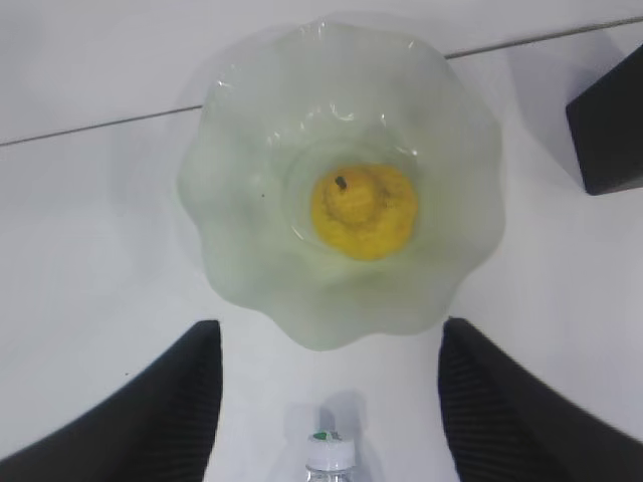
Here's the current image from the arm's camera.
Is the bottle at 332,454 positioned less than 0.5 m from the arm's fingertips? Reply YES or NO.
YES

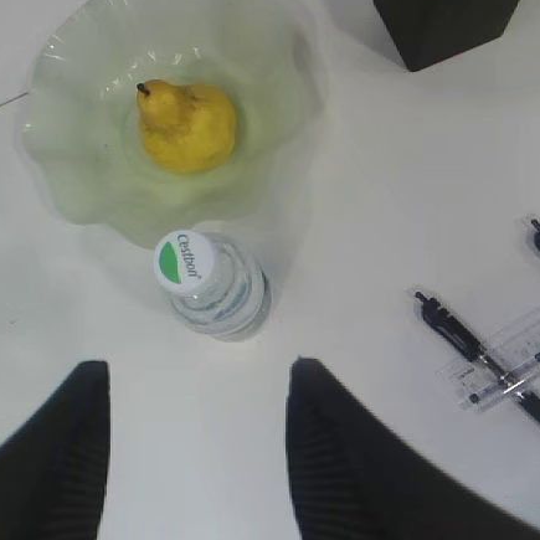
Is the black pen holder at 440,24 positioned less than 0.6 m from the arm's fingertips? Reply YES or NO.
YES

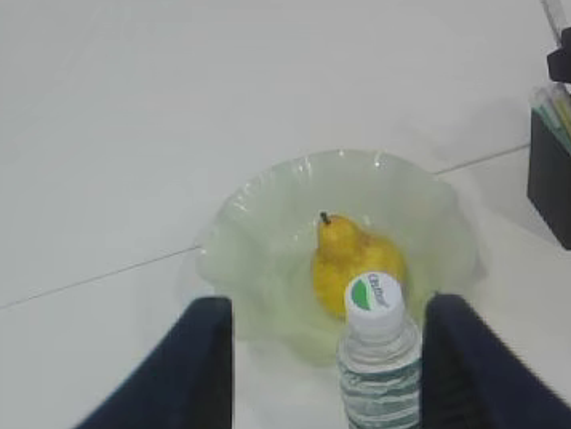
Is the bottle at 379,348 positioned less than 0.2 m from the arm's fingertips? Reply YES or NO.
NO

